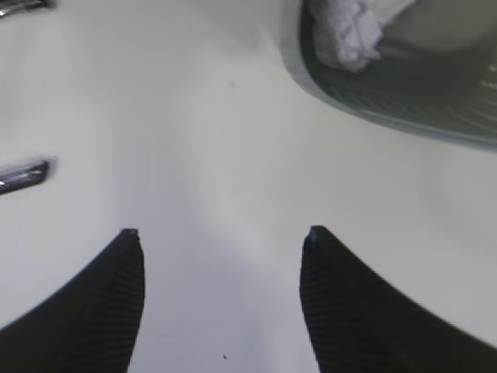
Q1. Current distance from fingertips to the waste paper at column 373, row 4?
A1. 15.7 centimeters

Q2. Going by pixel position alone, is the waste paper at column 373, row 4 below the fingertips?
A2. no

